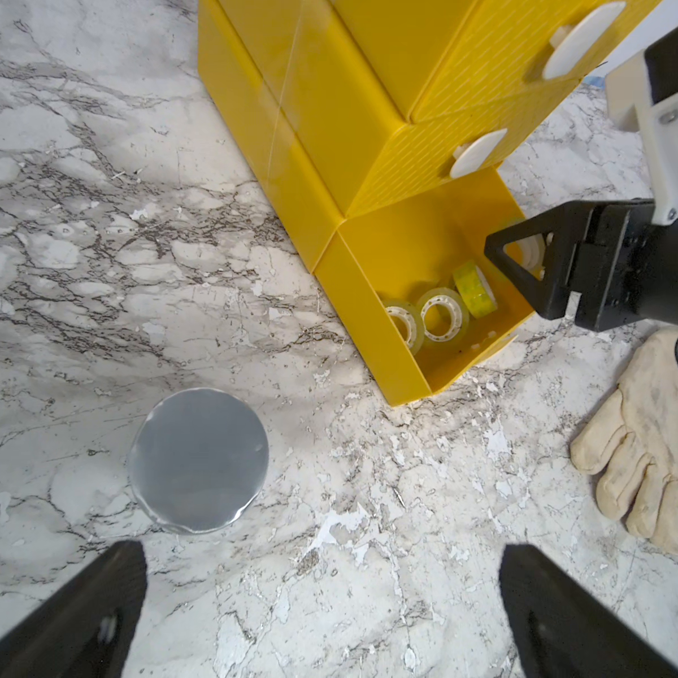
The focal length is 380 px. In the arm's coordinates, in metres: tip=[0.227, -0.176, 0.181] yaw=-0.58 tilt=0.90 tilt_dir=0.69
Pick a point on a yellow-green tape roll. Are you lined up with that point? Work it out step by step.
Yellow-green tape roll: at (469, 278)
Where the gripper would land if lowered vertically: (229, 529)
Gap right in the image ≈ 0.170 m
Gap up in the image ≈ 0.173 m
Image right, in the arm's axes = (cos(yaw), sin(yaw)) = (cos(-0.58), sin(-0.58)) = (0.836, -0.548)
Image up, in the arm's axes = (-sin(yaw), cos(yaw)) = (0.548, 0.836)
Move = gap right · image right + gap up · image up = 0.170 · (0.836, -0.548) + 0.173 · (0.548, 0.836) = (0.237, 0.051) m
New position = tip + move = (0.227, -0.176) + (0.237, 0.051) = (0.464, -0.125) m
Length of the move = √(0.237² + 0.051²) = 0.242 m
Lined up (within 0.02 m)? 0.242 ≥ 0.02, so no
